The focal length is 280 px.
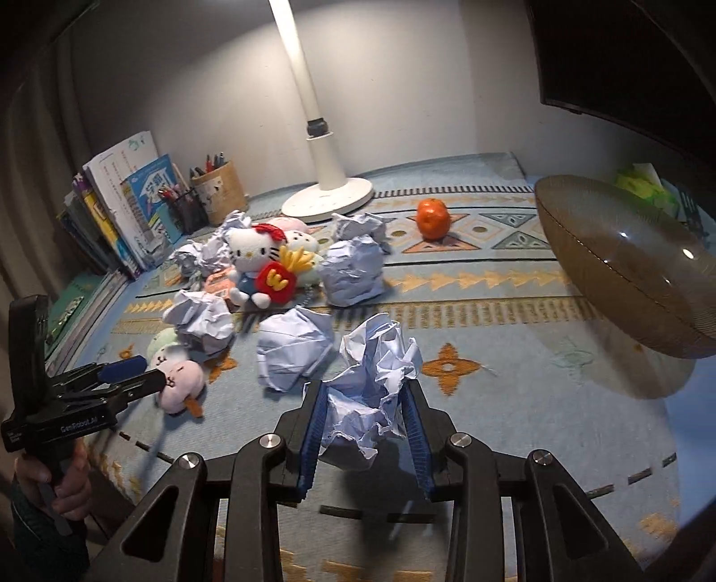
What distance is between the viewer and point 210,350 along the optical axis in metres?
0.24

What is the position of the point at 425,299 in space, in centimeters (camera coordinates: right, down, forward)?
(5.8, -1.5, 24.1)

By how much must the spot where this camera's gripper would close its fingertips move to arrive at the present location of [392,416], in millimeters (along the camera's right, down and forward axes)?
(13, 8, -12)

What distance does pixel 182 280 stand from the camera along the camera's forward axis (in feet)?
1.26

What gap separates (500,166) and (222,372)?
539 millimetres

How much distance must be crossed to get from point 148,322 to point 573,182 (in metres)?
0.61

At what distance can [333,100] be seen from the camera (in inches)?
15.29

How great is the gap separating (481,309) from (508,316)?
0.082ft

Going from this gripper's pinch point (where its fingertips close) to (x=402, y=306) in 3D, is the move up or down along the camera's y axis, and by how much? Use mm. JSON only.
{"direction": "up", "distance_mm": 45}

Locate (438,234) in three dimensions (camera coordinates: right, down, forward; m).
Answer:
(0.086, -0.093, 0.291)

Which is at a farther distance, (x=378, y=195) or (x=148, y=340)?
(x=378, y=195)

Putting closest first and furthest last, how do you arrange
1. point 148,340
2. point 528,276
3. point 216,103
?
point 528,276
point 148,340
point 216,103

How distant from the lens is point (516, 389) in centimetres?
16.3

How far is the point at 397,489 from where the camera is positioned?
138 millimetres

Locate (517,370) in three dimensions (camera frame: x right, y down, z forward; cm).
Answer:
(11.2, 3.8, 17.2)

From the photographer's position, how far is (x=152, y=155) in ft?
1.46

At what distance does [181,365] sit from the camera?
0.21m

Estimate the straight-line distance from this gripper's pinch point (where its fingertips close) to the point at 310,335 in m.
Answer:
0.09

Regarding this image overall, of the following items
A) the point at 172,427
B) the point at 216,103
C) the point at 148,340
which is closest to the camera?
the point at 172,427

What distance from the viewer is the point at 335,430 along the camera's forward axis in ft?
0.36

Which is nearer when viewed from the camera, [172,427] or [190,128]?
[172,427]

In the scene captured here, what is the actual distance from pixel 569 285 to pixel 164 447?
41.0 cm

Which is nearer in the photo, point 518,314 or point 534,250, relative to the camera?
point 518,314

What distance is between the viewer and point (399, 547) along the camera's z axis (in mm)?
112

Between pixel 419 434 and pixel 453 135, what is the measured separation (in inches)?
20.24

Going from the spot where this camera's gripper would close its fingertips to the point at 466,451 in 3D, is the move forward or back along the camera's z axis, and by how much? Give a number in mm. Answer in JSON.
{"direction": "back", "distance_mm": 59}

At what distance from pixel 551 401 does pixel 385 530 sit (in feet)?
0.44
